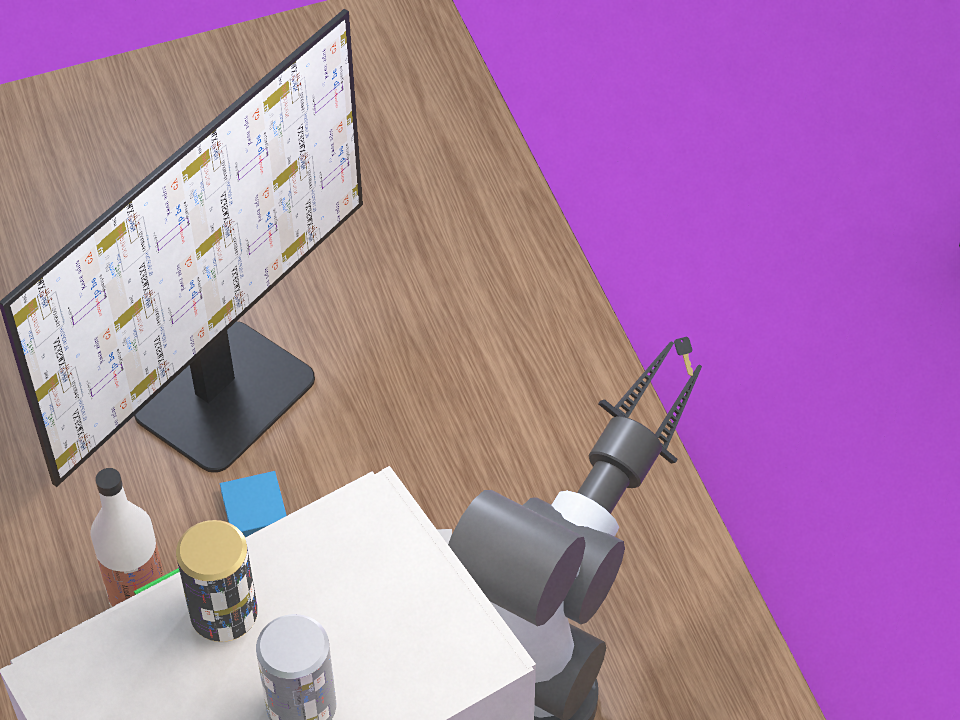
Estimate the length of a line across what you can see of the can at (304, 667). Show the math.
True size ≈ 6.4 cm
Endpoints: (260, 673), (331, 664)
Size in the image = √((331 - 260)² + (673 - 664)²) = 72 px
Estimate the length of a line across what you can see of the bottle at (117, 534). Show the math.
True size ≈ 7.4 cm
Endpoints: (92, 542), (151, 525)
Size in the image = √((151 - 92)² + (542 - 525)²) = 61 px
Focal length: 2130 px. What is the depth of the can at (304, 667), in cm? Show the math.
Distance = focal length × true size / size in the image = 2130 × 6.4 / 72 = 189.3 cm
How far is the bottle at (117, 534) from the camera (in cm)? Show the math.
Distance = focal length × true size / size in the image = 2130 × 7.4 / 61 = 258.4 cm
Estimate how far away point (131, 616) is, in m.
2.076
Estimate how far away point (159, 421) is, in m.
2.952
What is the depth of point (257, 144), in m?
2.704
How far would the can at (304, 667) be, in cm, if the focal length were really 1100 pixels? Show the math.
Distance = focal length × true size / size in the image = 1100 × 6.4 / 72 = 97.8 cm
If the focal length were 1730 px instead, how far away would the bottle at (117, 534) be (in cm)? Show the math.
Distance = focal length × true size / size in the image = 1730 × 7.4 / 61 = 209.9 cm
